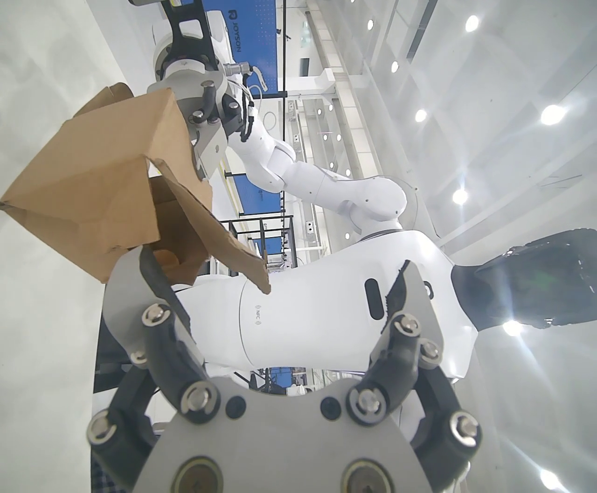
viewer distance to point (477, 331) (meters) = 0.43
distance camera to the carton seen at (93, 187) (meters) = 0.10
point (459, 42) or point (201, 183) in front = point (201, 183)
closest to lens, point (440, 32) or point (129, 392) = point (129, 392)
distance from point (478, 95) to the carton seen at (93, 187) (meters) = 5.00
